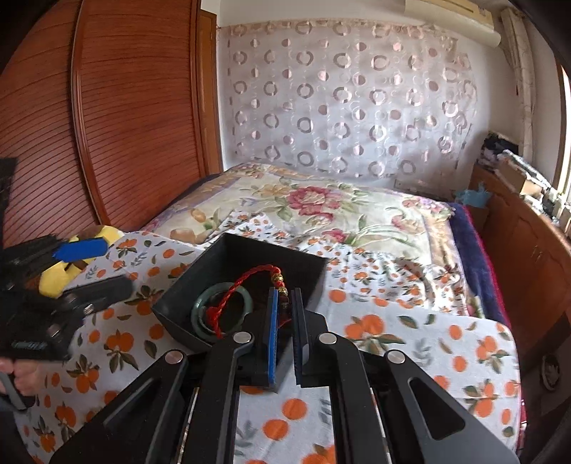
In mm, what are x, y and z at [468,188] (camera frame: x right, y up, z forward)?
(1678, 481, 1443)

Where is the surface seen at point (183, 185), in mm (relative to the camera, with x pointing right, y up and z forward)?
(-564, 309, 1119)

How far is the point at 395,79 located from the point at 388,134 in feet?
1.64

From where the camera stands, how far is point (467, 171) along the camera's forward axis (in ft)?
4.50

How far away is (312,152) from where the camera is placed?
1889 millimetres

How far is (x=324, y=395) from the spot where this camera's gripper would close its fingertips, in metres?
0.11

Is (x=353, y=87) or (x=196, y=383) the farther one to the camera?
(x=353, y=87)

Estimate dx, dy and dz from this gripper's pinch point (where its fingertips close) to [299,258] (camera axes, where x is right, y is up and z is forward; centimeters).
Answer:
(1.5, 1.8, 9.5)

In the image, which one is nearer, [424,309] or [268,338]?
[268,338]

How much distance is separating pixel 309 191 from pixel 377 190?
15.35 inches

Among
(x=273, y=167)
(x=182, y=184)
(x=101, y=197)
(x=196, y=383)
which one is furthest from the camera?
(x=273, y=167)

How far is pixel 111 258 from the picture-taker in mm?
305

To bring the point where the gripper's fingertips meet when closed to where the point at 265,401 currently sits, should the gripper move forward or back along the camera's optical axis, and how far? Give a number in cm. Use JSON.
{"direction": "forward", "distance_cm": 2.3}

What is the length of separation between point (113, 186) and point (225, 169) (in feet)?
5.53

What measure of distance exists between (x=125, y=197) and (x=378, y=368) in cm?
103.5

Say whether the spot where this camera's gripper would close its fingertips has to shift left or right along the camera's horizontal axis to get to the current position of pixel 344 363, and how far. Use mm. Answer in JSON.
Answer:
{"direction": "right", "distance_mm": 19}

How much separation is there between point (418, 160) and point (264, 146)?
56.45 inches

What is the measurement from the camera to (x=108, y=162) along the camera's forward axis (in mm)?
633

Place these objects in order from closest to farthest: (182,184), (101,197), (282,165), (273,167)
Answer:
(101,197) < (182,184) < (273,167) < (282,165)

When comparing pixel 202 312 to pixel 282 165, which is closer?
pixel 202 312

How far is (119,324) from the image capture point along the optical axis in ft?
0.67

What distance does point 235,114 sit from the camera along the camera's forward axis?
6.184 feet

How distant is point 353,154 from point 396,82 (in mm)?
789

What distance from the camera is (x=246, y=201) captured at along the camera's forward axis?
3.352 ft

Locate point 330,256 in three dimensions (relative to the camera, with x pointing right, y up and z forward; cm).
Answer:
(15.2, -5.0, 71.8)

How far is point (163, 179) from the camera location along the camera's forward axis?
966 mm

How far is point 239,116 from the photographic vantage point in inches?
74.21
